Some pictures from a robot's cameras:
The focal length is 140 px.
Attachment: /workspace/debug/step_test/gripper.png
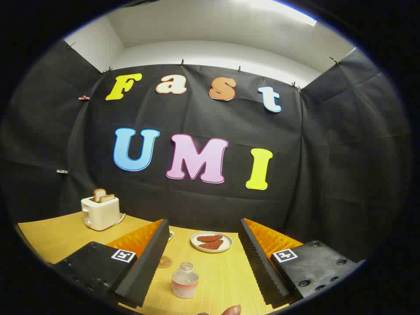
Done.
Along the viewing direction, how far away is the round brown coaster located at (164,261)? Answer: about 32.8 centimeters
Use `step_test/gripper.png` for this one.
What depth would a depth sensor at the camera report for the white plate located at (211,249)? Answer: about 42.0 centimeters
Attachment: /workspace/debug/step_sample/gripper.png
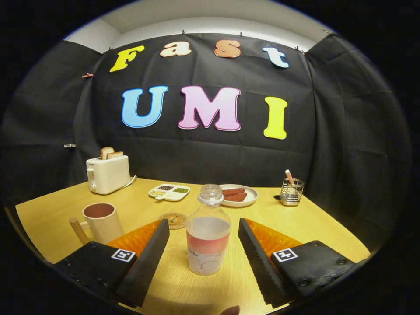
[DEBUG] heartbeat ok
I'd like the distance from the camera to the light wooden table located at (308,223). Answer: about 33.2 centimeters
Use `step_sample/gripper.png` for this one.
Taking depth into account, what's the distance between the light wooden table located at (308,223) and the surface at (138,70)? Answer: about 129.2 centimeters
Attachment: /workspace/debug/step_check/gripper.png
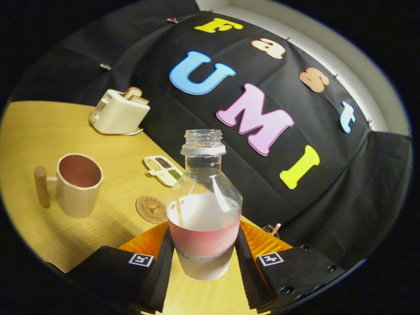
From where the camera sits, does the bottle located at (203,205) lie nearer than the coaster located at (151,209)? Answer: yes
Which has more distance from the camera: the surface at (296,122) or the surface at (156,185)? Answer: the surface at (296,122)
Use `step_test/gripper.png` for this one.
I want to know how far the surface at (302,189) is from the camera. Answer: about 77.6 centimeters
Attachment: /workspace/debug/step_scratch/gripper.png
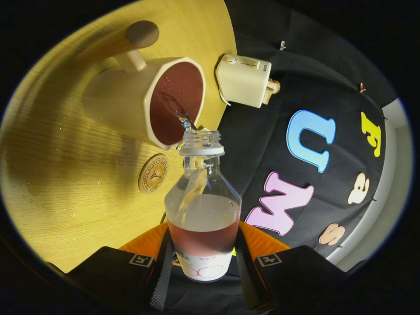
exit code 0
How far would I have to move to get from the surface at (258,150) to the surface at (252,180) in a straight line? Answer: about 16.3 centimeters
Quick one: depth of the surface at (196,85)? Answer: about 11.1 centimeters
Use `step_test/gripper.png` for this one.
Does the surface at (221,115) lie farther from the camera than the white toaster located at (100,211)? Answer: yes
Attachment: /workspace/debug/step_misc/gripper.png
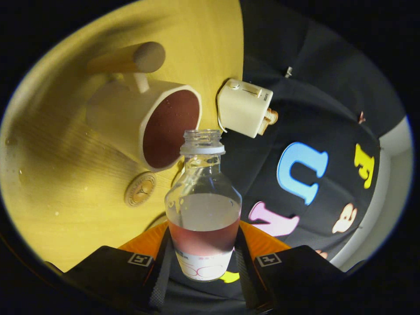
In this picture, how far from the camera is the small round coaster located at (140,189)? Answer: about 24.5 centimeters
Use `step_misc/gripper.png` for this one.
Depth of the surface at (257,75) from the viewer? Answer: about 77.3 centimeters
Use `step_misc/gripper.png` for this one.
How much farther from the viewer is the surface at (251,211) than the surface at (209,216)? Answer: about 50.8 centimeters
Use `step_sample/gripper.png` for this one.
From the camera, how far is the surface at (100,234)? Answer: about 16.5 centimeters
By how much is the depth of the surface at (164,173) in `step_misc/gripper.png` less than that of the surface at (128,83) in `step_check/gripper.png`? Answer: 34.7 centimeters
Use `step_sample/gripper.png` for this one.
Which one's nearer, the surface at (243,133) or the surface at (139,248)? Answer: the surface at (139,248)
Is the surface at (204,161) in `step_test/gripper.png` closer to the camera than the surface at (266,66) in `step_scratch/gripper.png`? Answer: no
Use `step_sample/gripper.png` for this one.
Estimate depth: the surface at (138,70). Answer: about 71.6 centimeters
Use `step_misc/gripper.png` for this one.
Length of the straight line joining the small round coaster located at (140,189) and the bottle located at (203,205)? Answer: about 20.8 centimeters
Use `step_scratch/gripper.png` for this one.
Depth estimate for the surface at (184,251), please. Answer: about 9.2 centimeters
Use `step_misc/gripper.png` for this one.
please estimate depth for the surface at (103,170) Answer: about 16.1 centimeters
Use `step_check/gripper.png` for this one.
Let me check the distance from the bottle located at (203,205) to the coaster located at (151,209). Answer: about 25.7 centimeters
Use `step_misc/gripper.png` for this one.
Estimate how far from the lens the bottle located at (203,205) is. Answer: about 8.7 centimeters
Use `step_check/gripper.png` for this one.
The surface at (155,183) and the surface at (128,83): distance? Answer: about 76.1 centimeters
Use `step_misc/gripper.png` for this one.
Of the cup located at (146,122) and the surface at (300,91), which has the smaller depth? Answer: the cup located at (146,122)
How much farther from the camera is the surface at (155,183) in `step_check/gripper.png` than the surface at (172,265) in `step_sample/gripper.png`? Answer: 21.5 centimeters
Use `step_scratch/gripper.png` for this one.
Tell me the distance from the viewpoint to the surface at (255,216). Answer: about 61.7 centimeters
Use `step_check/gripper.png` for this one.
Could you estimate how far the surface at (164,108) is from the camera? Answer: about 67.4 centimeters
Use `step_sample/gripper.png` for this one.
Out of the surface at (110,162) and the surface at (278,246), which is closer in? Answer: the surface at (278,246)
